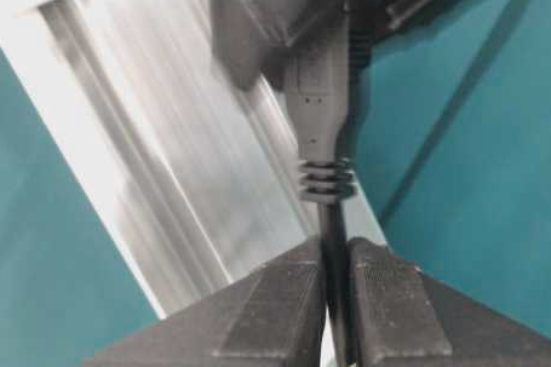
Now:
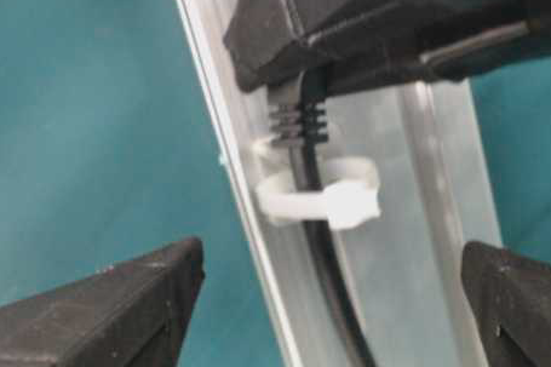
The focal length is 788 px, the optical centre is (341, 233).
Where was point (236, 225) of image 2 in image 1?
[3, 62]
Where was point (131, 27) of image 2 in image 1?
out of view
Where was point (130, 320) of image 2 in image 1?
on the gripper
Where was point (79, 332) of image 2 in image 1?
on the gripper
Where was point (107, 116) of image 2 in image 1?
out of view
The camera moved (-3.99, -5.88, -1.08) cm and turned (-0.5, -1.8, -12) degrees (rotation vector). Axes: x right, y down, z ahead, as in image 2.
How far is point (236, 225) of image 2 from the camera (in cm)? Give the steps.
Same point in image 1: (3, 62)
Lens distortion: small
With the camera's turn undone = (3, 62) rotated by (0.5, 1.8, 12) degrees = (74, -6)
Shift in y = -6 - 225 = -231 px
Pixels from centre = -6 - 233 = -239 px
Depth = (focal length × move down - pixels from centre × move ahead) / shift = (788 × (-5.88) - (-239) × (-1.08)) / (-231) = (-4633.44 - 258.12) / (-231) = -4891.56 / (-231) = 21.2 cm
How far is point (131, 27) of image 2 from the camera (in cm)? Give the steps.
Same point in image 1: out of view, so can't triangulate
Estimated depth ≈ 19.2 cm
